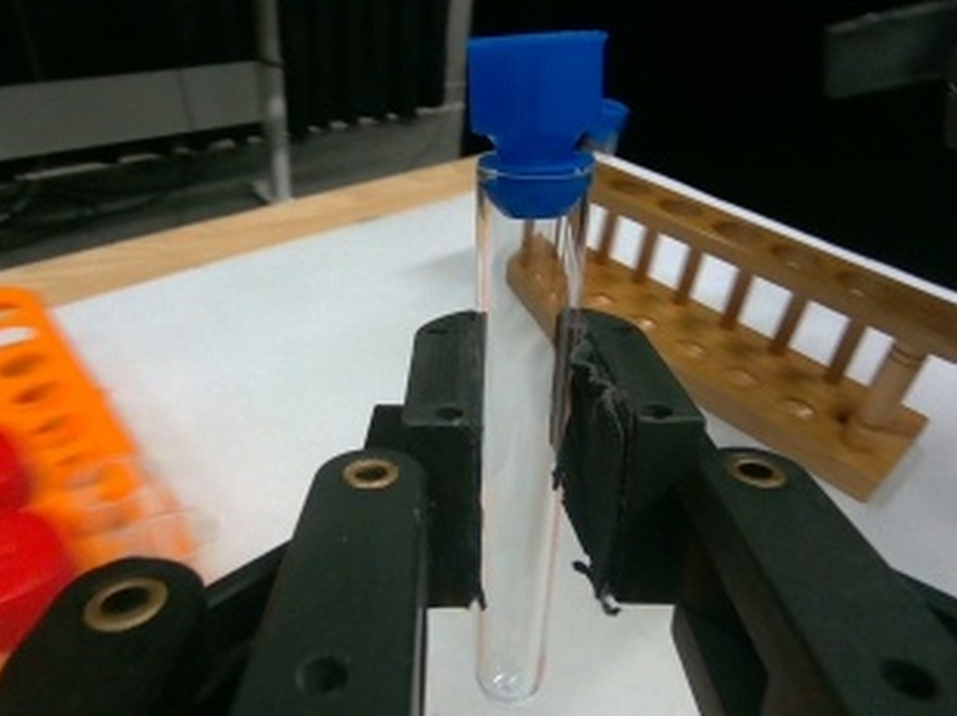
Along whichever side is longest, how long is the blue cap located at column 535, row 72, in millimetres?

18 mm

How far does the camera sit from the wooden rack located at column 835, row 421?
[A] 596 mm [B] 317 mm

[B]

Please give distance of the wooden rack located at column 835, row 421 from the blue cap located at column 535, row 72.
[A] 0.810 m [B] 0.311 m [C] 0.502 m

[B]

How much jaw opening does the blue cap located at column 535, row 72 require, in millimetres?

12 mm

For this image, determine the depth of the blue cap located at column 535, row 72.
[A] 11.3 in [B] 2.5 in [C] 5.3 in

[B]

